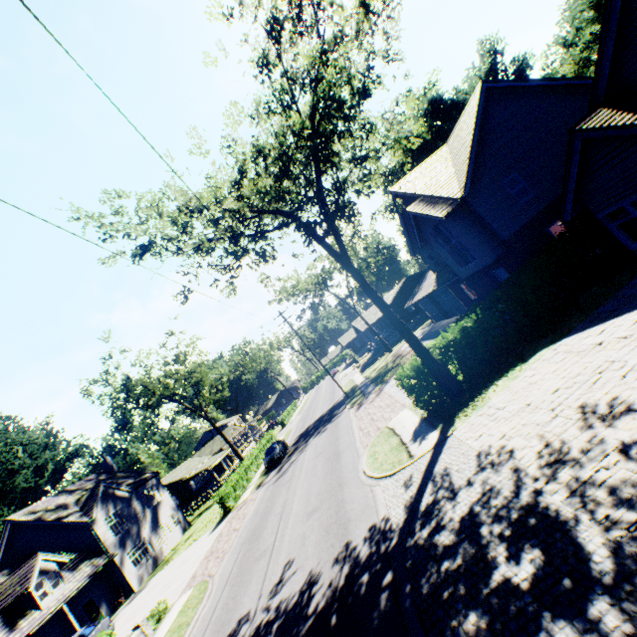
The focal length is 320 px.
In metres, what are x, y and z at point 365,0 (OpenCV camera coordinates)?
(1.31, -8.84, 8.85)

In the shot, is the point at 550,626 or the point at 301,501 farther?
the point at 301,501

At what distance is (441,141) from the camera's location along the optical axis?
4953 centimetres

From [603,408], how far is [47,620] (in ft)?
110

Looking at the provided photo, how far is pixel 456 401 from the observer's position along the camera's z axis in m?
13.0

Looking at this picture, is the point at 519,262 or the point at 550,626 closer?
the point at 550,626

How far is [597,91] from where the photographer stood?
9445 millimetres

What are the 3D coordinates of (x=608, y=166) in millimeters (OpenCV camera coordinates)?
(8967, -4691, 9844)

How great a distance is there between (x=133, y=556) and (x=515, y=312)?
1383 inches

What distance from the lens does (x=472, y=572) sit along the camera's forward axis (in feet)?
18.9

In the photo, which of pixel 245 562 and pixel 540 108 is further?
pixel 540 108

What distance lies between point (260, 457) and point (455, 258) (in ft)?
101

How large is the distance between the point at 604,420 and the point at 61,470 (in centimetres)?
8089

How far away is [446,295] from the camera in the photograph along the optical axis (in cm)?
2902

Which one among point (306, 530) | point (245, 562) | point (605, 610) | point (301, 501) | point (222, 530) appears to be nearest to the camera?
point (605, 610)

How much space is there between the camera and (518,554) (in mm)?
5484

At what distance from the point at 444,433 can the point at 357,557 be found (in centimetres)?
489

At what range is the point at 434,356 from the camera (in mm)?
13523

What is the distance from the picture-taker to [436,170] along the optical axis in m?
21.6

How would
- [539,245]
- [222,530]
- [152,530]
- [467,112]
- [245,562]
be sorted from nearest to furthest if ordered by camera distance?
[245,562] < [539,245] < [467,112] < [222,530] < [152,530]

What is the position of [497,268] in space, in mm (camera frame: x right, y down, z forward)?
(11201, -3151, 19969)

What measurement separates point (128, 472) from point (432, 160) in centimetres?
4418

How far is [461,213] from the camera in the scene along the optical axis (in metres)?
18.5
